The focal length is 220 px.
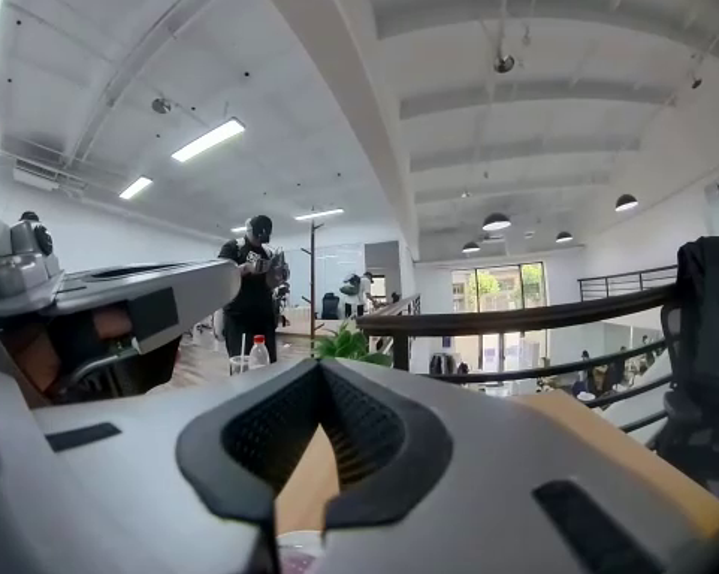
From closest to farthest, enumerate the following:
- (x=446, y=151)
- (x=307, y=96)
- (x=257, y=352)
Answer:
1. (x=257, y=352)
2. (x=307, y=96)
3. (x=446, y=151)

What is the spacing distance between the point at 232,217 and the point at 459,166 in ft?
20.316

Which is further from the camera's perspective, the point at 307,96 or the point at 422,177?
the point at 422,177

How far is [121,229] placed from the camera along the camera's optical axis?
11.164 ft

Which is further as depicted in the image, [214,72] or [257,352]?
[214,72]

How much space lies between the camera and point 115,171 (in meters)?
2.669

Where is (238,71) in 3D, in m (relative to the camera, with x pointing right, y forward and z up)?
(-1.311, 1.623, 2.453)

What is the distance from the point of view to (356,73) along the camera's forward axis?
0.789 m

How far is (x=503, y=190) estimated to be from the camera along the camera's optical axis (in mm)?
4598

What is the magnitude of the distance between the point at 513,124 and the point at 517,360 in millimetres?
5101

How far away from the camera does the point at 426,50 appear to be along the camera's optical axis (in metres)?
1.727

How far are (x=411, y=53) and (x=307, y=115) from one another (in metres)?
1.673

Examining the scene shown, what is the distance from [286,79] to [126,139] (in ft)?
9.964

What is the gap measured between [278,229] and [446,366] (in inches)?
217.56

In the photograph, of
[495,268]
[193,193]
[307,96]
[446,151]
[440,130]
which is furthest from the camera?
[495,268]

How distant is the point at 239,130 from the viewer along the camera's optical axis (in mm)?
1745

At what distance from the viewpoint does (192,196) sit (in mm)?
4421

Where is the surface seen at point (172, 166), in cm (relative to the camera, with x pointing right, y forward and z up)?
(-367.5, 312.5, 230.4)

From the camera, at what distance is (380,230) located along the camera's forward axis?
532.3 cm

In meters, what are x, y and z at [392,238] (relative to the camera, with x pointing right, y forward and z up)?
(0.795, 5.293, 1.129)

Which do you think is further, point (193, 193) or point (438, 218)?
point (438, 218)

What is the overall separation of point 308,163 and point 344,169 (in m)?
0.784

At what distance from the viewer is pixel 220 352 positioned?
346.6cm
